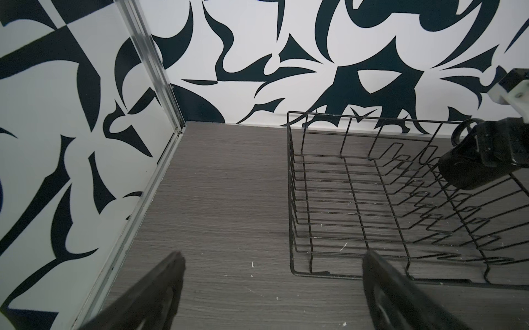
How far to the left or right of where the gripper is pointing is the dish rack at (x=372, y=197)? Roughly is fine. right: 25 centimeters
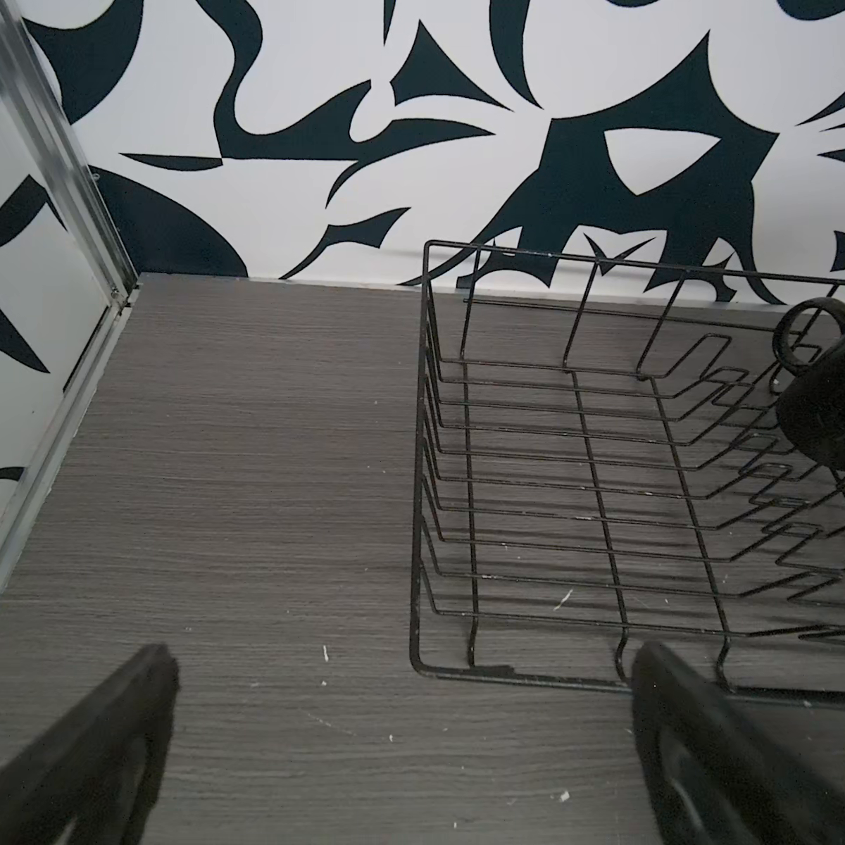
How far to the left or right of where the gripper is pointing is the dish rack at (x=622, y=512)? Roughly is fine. right: 20 centimeters
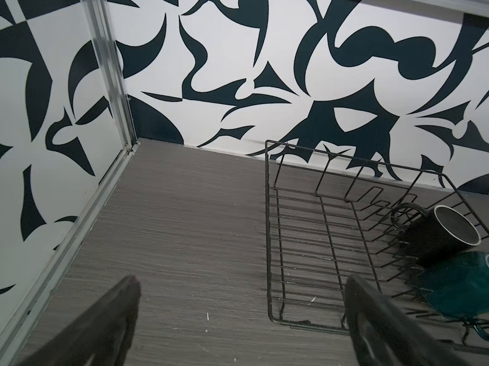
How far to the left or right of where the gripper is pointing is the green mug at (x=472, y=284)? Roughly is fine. right: 36 centimeters
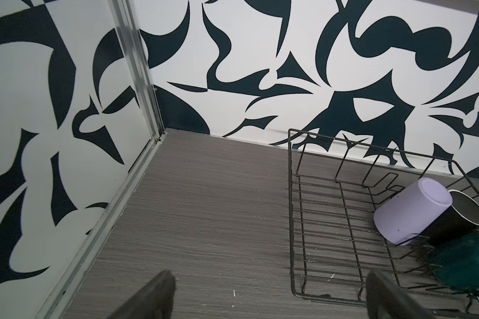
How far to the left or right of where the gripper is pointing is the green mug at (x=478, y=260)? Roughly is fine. right: 36 centimeters
